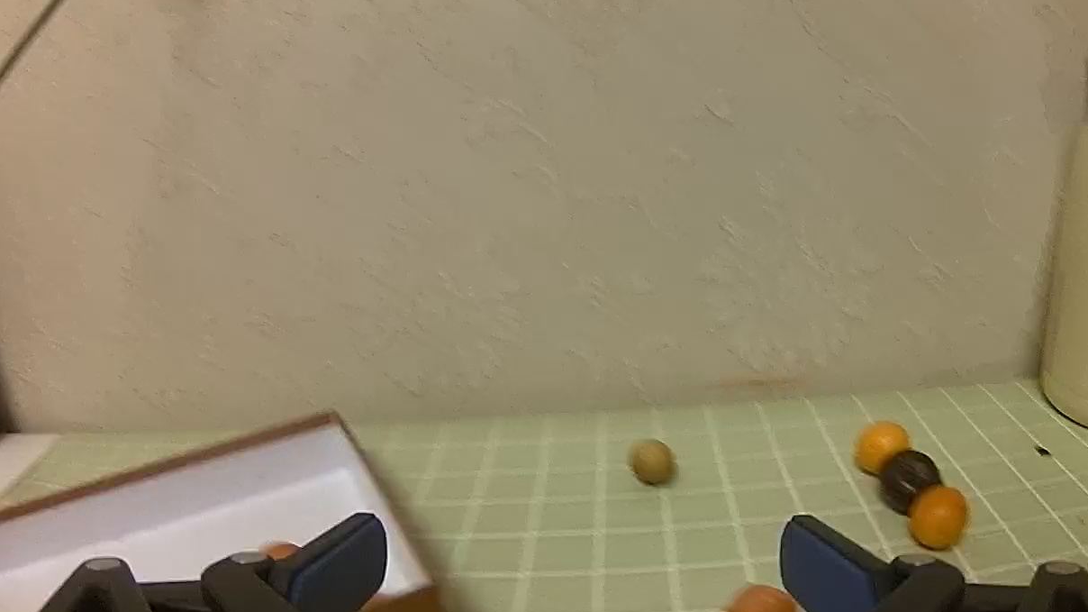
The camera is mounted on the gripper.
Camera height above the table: 22 centimetres
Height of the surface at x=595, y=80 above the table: 23 centimetres
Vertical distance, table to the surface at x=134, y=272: 14 centimetres
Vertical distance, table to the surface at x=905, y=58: 25 centimetres
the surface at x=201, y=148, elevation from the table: 23 centimetres
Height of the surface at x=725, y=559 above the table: 0 centimetres
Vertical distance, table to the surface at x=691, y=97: 22 centimetres
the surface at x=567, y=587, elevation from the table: 0 centimetres
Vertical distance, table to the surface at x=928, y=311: 5 centimetres
